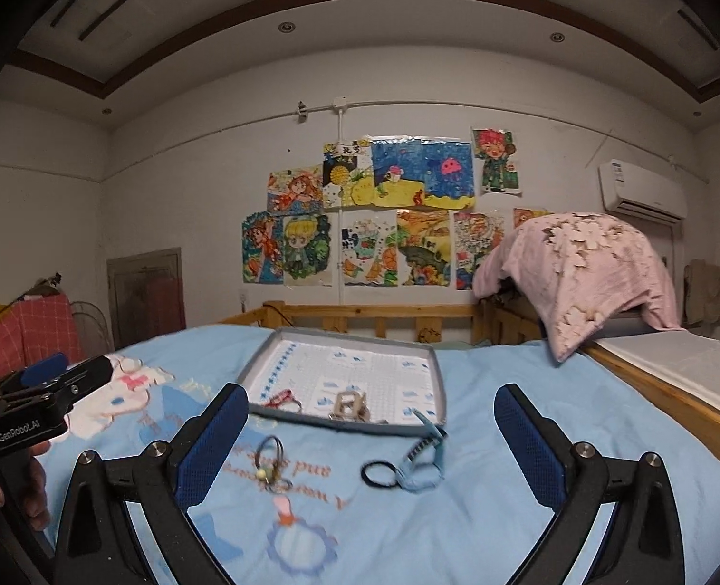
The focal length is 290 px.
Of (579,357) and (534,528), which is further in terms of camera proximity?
(579,357)

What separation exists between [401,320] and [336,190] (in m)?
0.720

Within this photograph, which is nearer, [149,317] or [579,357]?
[579,357]

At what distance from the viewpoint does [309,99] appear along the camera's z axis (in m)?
1.380

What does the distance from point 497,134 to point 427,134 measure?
1.252 ft

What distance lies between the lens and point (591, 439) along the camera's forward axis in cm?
25.5

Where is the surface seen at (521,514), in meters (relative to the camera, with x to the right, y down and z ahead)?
(0.150, 0.207, 0.183)

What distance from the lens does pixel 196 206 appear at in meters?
1.539

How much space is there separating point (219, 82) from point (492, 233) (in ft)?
6.529

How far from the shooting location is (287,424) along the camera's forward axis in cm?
41.9

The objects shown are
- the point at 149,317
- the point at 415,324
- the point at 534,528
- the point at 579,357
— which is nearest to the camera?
the point at 534,528

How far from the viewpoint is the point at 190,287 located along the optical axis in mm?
1597

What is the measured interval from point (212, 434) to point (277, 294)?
1483mm

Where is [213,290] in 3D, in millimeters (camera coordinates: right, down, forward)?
(-860, -20, 1569)

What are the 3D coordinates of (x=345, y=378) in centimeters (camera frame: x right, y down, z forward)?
(-2.8, 16.5, 54.8)

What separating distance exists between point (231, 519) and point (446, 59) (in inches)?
78.62

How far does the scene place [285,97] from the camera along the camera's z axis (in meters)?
1.397

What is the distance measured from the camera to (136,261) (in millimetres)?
1667

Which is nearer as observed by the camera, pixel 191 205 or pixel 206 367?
pixel 206 367

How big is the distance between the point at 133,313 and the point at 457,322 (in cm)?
222.2

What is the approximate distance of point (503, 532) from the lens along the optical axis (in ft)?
0.553

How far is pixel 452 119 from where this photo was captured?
128.8cm

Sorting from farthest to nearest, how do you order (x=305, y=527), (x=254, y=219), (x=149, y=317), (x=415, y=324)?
1. (x=149, y=317)
2. (x=254, y=219)
3. (x=415, y=324)
4. (x=305, y=527)
